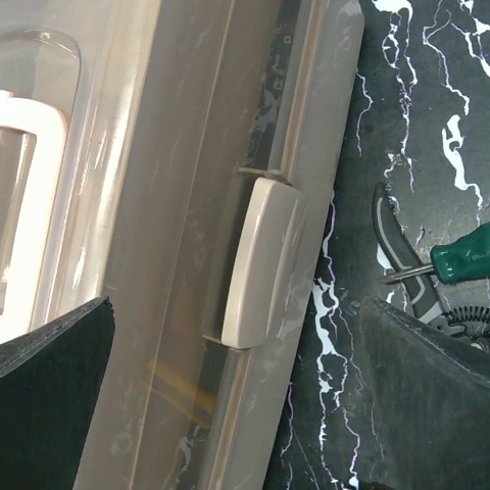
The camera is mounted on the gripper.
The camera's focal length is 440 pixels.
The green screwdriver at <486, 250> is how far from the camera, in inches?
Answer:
10.1 inches
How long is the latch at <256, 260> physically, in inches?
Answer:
3.4 inches
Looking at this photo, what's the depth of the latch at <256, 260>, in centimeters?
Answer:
22.3 centimeters
